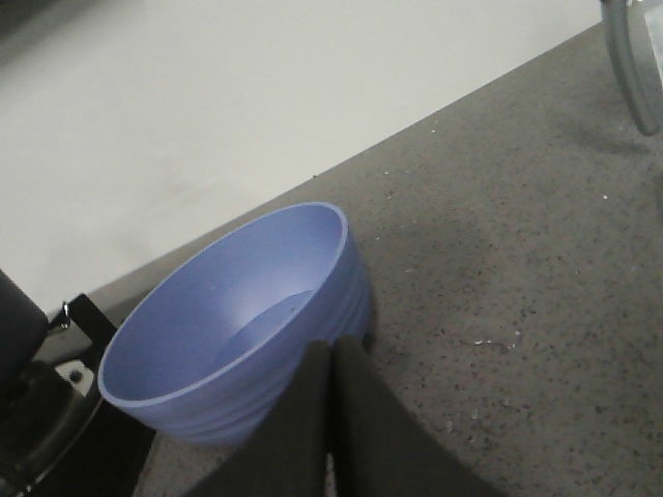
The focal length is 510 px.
Hey, is the periwinkle ribbed bowl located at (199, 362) within 400 millimetres of your fingertips right now?
A. Yes
B. No
Answer:
A
